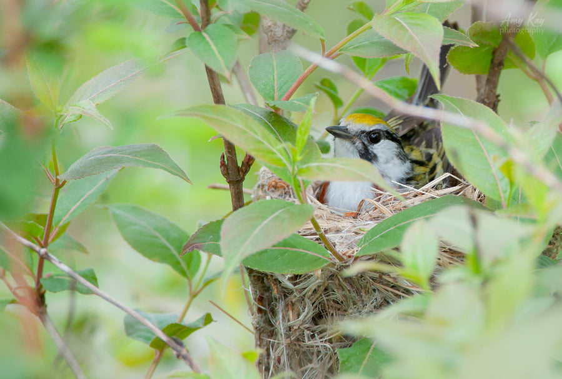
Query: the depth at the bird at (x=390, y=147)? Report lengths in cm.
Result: 27.0
